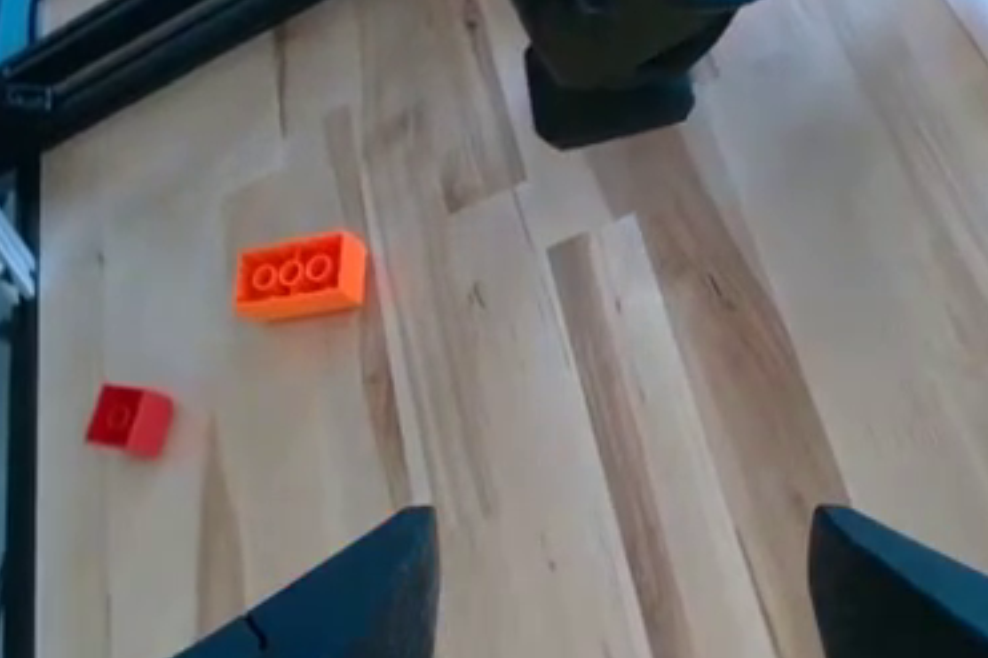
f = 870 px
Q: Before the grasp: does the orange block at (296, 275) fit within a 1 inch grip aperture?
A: nope
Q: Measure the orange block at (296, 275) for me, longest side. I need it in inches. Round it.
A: 3 inches
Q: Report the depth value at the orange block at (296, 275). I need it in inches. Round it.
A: 17 inches
